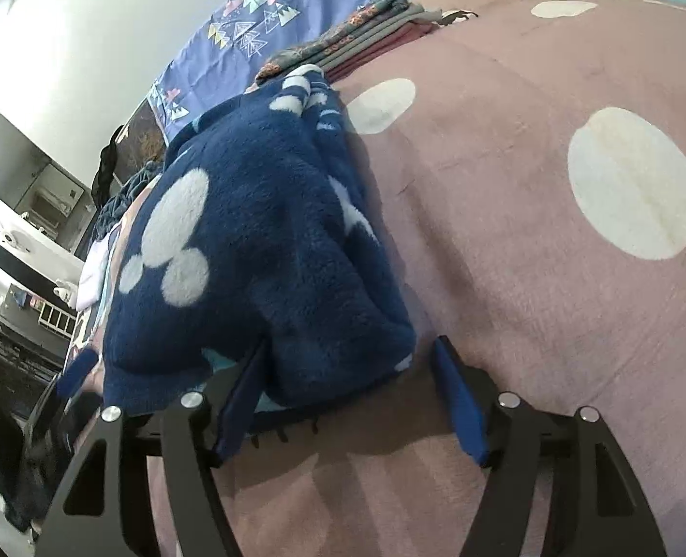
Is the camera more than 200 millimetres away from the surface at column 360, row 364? No.
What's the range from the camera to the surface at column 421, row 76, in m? About 0.193 metres.
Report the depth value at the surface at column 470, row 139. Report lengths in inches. About 5.4 inches.
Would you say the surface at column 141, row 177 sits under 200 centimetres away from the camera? Yes.
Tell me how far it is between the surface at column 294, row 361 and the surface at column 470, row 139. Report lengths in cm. About 14.0 centimetres.
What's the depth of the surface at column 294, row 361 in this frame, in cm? About 10.7 centimetres.
